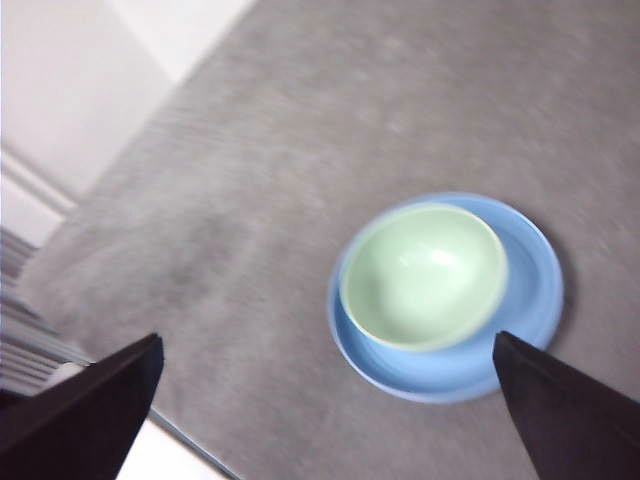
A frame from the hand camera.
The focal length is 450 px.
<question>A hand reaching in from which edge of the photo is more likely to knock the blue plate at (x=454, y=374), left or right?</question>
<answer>Right</answer>
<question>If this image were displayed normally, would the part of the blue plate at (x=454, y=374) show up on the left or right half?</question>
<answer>Right</answer>
